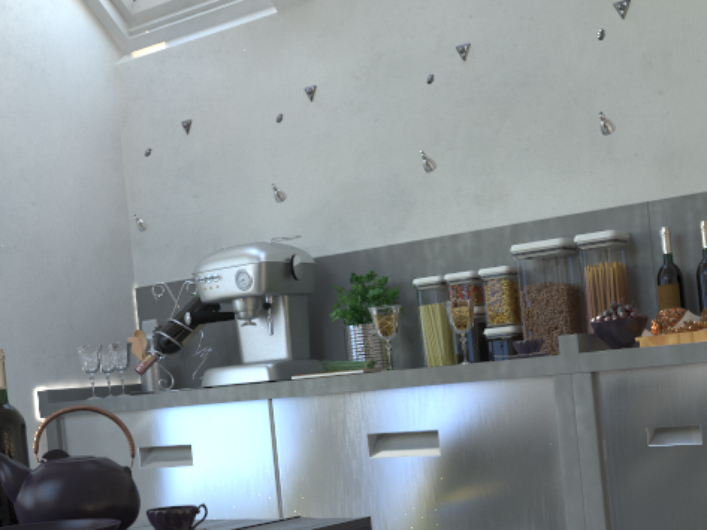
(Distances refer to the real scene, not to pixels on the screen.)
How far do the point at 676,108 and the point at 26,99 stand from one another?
90.0 inches

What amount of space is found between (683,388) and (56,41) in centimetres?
277

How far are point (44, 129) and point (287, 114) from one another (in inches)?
36.1

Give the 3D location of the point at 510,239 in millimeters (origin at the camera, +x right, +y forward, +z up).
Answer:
(487, 4178, 74)

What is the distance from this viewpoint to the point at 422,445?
374cm

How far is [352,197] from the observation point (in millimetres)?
4533

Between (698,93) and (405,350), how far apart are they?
4.00 feet

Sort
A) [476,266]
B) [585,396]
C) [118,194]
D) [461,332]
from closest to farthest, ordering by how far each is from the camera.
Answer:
[585,396], [461,332], [476,266], [118,194]

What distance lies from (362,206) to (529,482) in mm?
1330

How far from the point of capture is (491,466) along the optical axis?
359cm

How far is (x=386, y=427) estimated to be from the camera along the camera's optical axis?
378 centimetres

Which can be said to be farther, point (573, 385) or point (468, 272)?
point (468, 272)

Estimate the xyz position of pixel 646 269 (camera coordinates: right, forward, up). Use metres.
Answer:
(0.85, 3.93, -0.02)

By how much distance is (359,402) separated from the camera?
384 cm

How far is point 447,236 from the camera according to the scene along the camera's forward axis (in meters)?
4.30

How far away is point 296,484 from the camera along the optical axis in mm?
3962

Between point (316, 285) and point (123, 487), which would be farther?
point (316, 285)

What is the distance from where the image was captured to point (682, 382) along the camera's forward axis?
3301 millimetres

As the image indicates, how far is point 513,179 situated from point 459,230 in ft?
0.80

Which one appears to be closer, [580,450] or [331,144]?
[580,450]

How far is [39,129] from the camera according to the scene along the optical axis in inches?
189

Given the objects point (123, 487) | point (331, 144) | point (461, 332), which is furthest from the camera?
point (331, 144)

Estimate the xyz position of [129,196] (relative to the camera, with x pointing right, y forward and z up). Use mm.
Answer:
(-877, 5130, 270)
